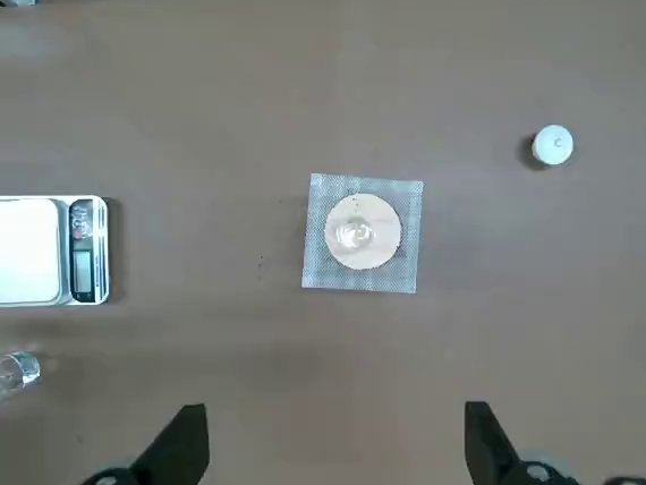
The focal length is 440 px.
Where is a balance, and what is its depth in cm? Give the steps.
Pixel: (53, 236)
Edges: (53, 196), (55, 305)
Span in the image = sqrt((55 - 53)^2 + (305 - 196)^2) = 109 px
True span: about 14.5 cm
Distance from the camera = focal length * true span / span in the image = 440 * 14.5 / 109 = 58.5 cm
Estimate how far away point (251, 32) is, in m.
0.603
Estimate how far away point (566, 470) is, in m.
0.618
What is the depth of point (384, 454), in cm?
61.8
